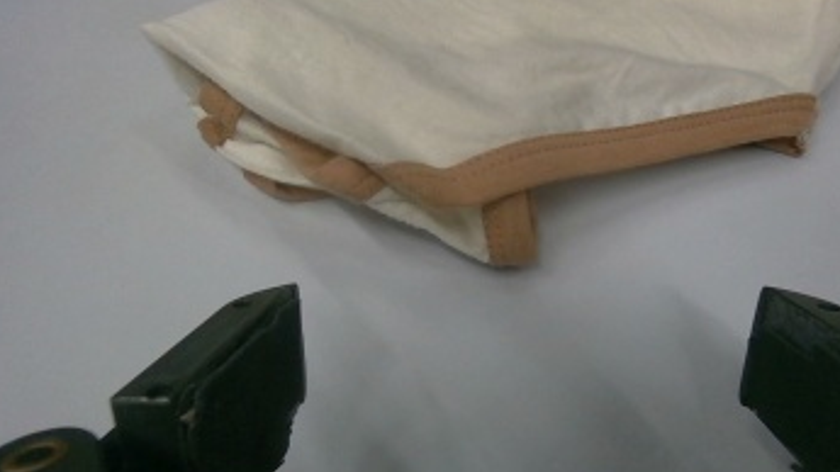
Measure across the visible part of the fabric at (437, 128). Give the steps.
Real size ≈ 17.0 cm
Opposite edges: (203, 128), (809, 128)
Apparent size = 809 - 203 = 606 px
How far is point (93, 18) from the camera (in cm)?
19.7
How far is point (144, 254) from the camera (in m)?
0.14
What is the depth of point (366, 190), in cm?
13.0
